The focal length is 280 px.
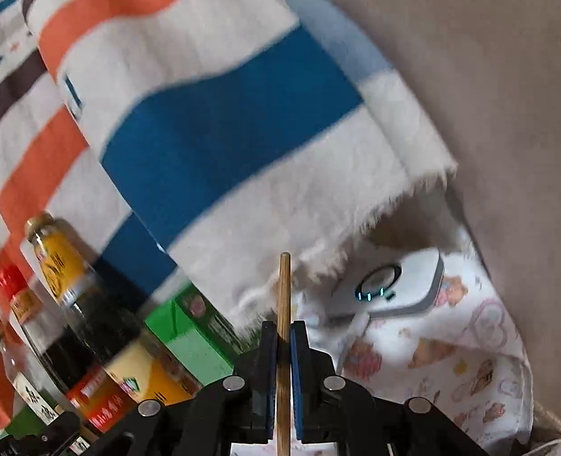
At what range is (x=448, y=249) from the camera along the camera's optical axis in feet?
0.61

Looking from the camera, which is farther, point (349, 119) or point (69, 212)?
point (69, 212)

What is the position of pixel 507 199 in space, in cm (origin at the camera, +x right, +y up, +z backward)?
(11.3, 1.8, -10.2)

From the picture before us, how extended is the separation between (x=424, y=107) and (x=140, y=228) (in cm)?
22.7

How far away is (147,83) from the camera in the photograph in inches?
4.29

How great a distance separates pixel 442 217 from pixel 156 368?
253mm

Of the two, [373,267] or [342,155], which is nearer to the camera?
[342,155]

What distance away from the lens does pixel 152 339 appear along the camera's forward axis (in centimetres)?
20.3

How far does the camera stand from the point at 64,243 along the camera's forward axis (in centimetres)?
18.6

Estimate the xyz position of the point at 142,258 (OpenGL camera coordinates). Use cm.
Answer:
(-12.4, -2.4, -22.3)

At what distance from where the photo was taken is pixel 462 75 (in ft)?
0.28

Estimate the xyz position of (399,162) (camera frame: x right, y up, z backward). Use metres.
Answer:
(0.064, 0.037, -0.137)

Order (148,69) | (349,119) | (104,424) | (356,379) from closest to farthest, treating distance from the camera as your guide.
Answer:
(148,69), (349,119), (356,379), (104,424)

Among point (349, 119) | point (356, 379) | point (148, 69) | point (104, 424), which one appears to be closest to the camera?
point (148, 69)

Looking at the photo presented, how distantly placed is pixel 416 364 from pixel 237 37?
241mm

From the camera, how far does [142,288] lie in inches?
9.07

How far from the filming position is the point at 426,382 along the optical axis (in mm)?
163

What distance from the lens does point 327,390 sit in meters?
0.07

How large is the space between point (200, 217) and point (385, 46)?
121 mm

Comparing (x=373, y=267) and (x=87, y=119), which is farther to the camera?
(x=373, y=267)

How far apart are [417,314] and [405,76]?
0.14 metres

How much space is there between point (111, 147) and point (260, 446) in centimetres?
23.0

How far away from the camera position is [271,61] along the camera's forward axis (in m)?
0.14
